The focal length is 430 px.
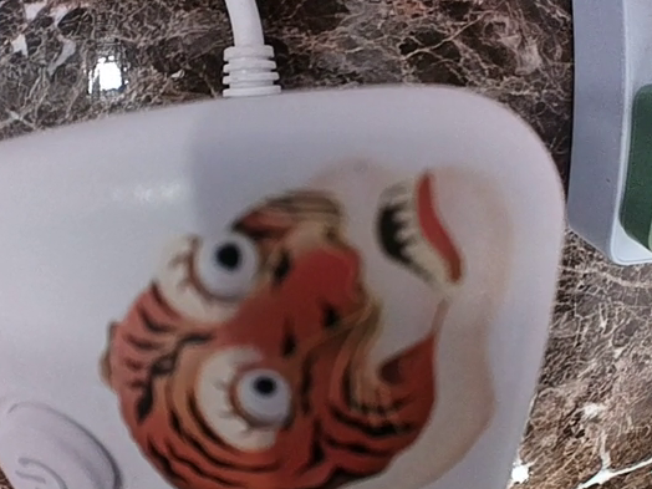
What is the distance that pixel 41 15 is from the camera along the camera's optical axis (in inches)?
3.60

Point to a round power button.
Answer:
[52, 469]

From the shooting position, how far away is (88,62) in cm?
9.8

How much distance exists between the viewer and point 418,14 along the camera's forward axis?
10.0cm

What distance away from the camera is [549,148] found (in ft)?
0.377

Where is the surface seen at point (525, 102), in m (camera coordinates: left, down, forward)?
(-0.058, -0.041, 0.110)

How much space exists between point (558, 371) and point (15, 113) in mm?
209

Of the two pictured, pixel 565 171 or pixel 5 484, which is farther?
pixel 5 484

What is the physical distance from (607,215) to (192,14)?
122 mm

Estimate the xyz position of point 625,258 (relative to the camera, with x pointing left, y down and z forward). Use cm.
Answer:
(-8.3, 0.3, 9.8)

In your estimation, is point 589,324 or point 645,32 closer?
point 645,32

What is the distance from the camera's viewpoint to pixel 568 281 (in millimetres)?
132

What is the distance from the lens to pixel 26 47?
94mm

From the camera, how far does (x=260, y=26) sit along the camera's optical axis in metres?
0.092

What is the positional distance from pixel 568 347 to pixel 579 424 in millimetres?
51

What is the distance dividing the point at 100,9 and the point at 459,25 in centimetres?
9.8

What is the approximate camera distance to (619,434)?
0.165 meters

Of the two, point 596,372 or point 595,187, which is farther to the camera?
point 596,372
